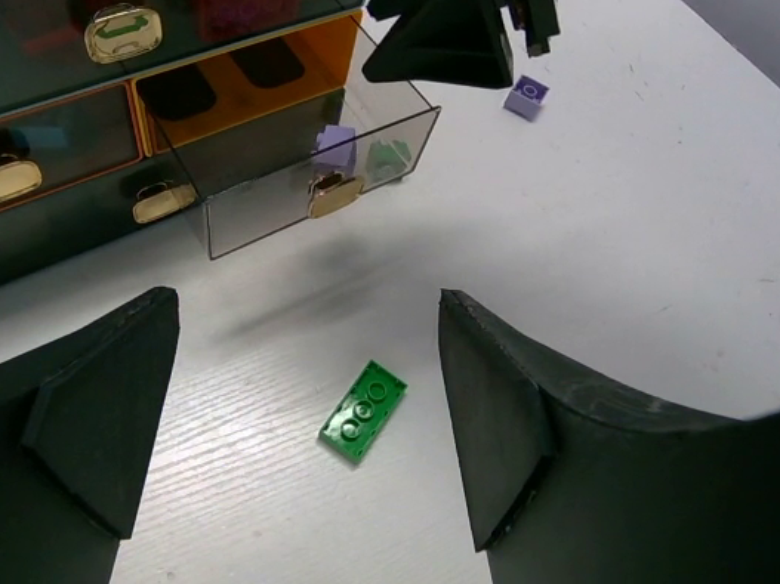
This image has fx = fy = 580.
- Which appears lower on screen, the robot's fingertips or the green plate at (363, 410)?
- In the image, the green plate at (363, 410) appears lower than the robot's fingertips.
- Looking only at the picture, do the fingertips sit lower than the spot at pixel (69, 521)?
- No.
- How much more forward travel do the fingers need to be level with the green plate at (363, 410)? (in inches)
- Something like 3.1 in.
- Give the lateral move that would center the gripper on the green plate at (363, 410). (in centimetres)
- 3.0 cm to the right.
